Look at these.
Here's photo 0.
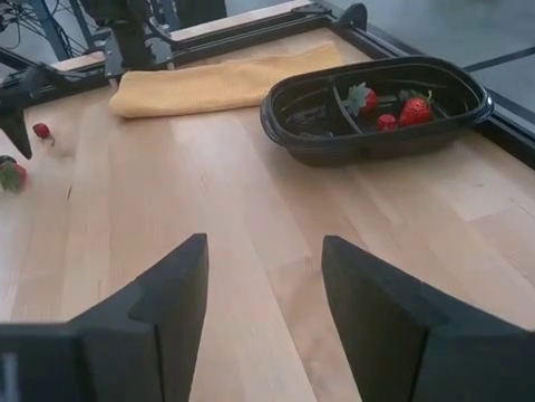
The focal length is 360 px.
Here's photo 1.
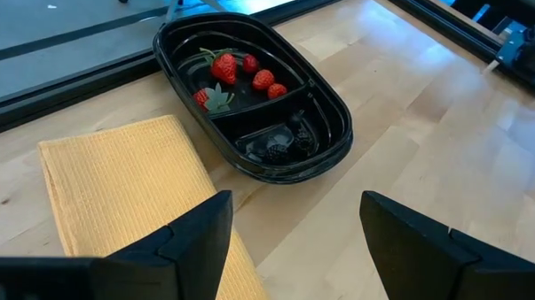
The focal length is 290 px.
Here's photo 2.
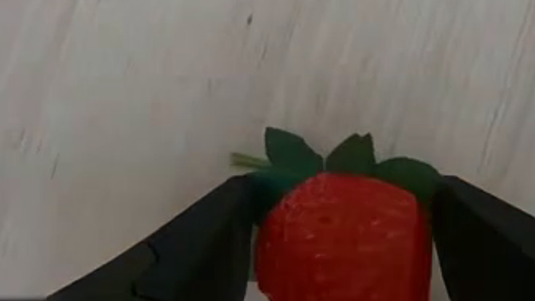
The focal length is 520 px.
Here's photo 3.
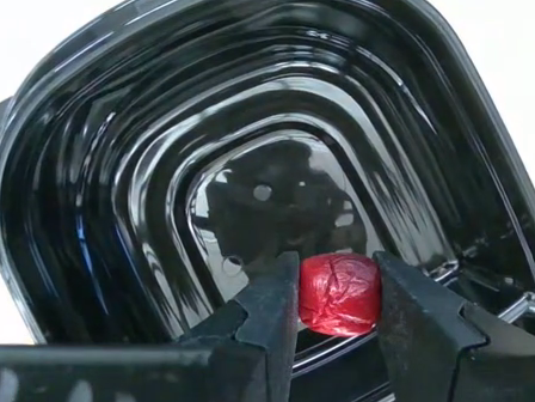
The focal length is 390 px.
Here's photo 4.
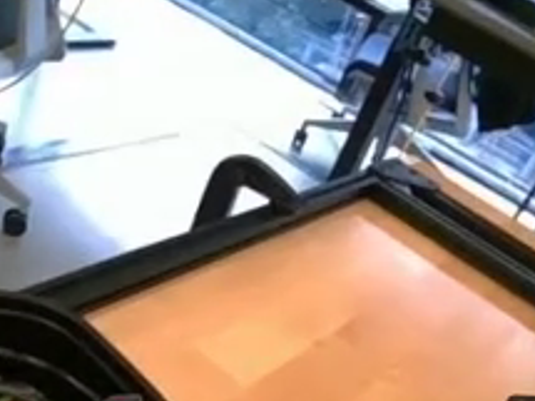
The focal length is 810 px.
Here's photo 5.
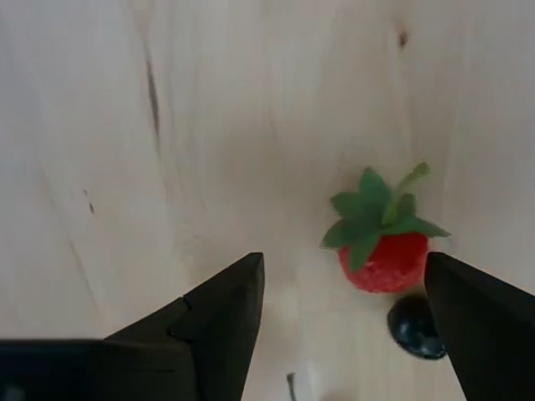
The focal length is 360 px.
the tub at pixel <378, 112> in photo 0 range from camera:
46.5 centimetres
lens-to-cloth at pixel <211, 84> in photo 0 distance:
55.6 centimetres
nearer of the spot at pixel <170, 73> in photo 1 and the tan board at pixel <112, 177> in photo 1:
The tan board at pixel <112, 177> in photo 1
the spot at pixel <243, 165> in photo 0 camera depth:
42.9 centimetres
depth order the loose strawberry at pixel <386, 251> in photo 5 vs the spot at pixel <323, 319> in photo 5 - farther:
The spot at pixel <323, 319> in photo 5
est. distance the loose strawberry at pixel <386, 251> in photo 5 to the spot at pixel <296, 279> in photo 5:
3.9 centimetres
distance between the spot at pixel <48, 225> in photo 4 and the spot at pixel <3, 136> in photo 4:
37.0 centimetres
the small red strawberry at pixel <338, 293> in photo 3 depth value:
9.0 centimetres
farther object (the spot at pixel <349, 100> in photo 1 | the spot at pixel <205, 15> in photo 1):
The spot at pixel <349, 100> in photo 1
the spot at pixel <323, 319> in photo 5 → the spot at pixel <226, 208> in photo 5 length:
6.0 centimetres
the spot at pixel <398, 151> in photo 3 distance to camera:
15.1 centimetres
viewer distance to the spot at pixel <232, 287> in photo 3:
15.9 centimetres
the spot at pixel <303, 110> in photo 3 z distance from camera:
15.3 centimetres
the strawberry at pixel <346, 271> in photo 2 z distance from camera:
8.7 centimetres
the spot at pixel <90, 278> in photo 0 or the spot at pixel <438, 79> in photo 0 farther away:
The spot at pixel <438, 79> in photo 0
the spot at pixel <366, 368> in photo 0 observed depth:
8.3 centimetres
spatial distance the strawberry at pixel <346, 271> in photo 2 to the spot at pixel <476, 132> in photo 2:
4.1 centimetres
